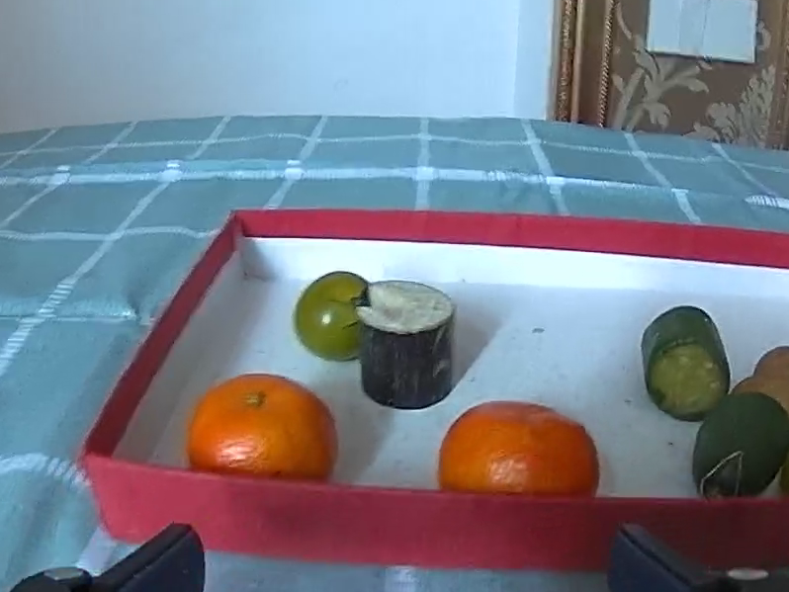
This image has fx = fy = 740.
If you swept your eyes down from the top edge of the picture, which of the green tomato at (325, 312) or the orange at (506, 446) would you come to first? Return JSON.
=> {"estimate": "the green tomato"}
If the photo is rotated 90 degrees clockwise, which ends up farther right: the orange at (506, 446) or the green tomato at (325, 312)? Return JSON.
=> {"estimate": "the green tomato"}
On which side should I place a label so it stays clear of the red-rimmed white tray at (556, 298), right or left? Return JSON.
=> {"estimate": "left"}
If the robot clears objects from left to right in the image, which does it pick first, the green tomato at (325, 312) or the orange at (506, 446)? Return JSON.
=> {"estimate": "the green tomato"}
